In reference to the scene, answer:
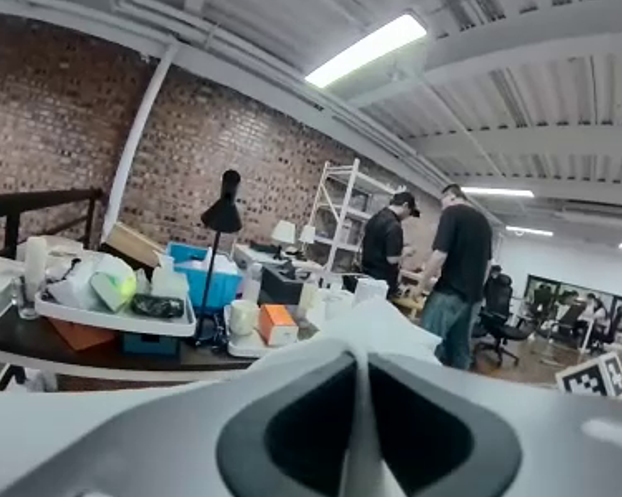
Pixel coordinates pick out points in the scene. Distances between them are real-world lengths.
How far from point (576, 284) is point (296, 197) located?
6.208m

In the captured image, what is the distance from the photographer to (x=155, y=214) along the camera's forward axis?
2.353 meters

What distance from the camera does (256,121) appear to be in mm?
2647

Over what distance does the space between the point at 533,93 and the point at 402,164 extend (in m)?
2.297

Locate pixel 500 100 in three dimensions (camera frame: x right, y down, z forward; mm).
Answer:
(1988, -1598, 1955)

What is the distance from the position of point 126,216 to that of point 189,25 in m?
1.866

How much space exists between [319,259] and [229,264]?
2326mm

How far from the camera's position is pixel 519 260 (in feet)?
15.807

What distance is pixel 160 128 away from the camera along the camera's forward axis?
2194 millimetres

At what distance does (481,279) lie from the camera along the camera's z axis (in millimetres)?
1401

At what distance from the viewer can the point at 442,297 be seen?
4.770 ft

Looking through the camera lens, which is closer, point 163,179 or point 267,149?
point 163,179

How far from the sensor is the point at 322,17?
170.8cm

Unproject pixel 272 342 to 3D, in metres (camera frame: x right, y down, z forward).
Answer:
(-0.120, 0.286, 0.756)

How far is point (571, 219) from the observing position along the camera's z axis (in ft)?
10.920

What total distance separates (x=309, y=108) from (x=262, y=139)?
0.741m

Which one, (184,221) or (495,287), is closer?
(184,221)

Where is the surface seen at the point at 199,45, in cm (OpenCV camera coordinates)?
(-124.3, -207.9, 210.6)

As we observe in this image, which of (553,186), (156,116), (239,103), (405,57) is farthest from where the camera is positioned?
(553,186)

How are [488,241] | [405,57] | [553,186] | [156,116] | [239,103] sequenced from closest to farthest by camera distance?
[488,241] → [405,57] → [156,116] → [239,103] → [553,186]

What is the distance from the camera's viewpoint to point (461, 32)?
4.426 ft

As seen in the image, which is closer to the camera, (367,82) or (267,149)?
(367,82)

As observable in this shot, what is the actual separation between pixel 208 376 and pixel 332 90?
3119 mm
